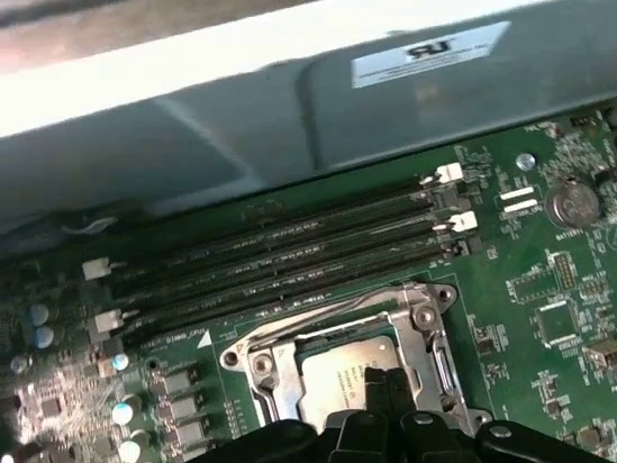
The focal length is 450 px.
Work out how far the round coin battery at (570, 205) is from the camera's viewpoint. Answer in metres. 0.194
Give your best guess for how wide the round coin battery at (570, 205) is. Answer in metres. 0.023
